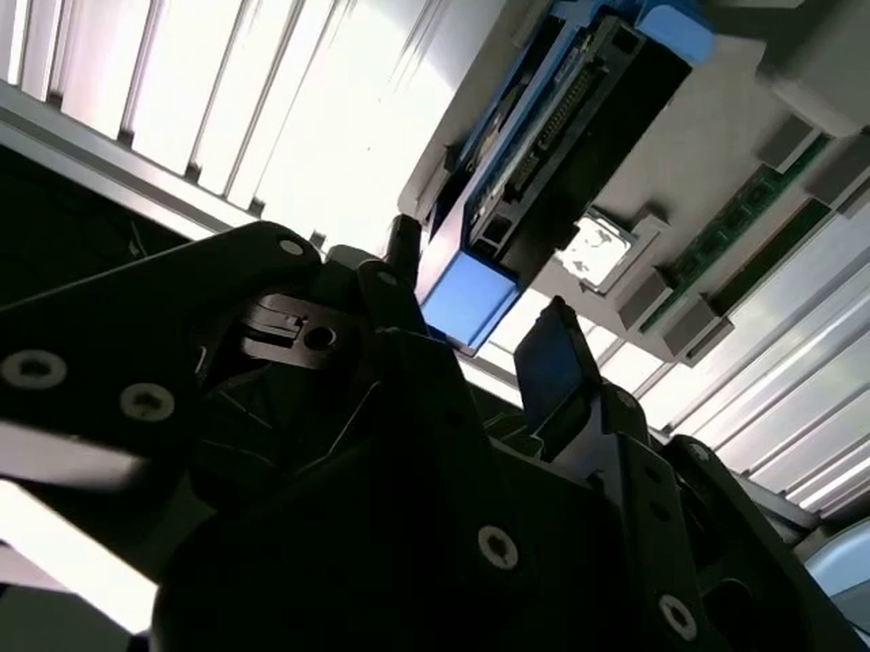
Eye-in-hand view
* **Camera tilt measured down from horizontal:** 58°
